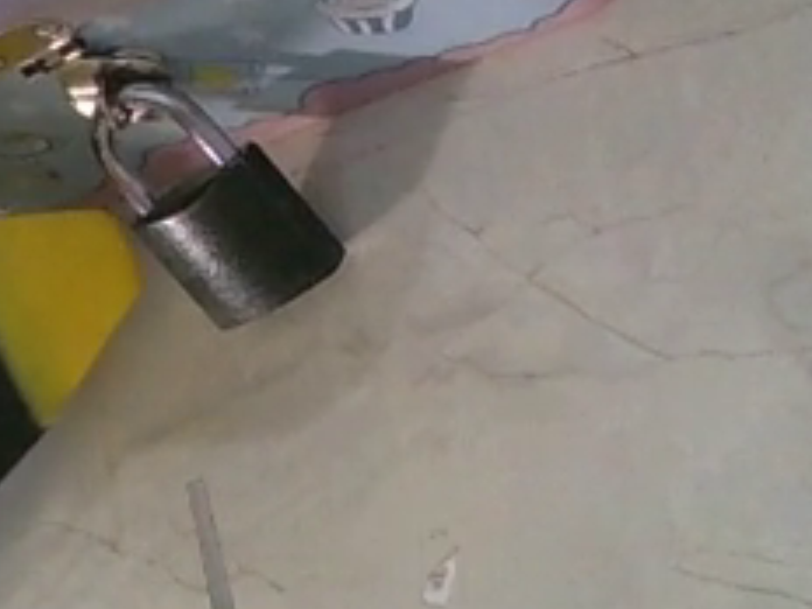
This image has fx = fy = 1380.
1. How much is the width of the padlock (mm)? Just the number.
28
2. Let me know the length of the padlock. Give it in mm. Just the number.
50
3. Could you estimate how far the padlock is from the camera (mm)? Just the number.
248
